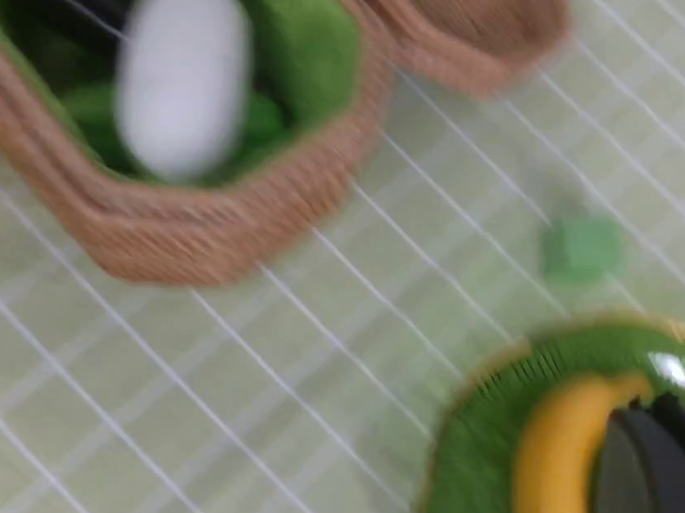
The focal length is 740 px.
The depth at pixel (584, 173) is 50.3 cm.
The distance from the camera to pixel (79, 409) is 40.7 cm.
Of pixel (484, 60) and pixel (478, 218), the shallower in depth is pixel (484, 60).
Between pixel (116, 186) and pixel (369, 311), the one that lies farther from the camera is pixel (369, 311).
The vector from pixel (369, 311) to pixel (418, 198) has a length of 8.3 cm.
The straight-line distance between pixel (478, 218) and pixel (484, 60) is 10.7 cm.
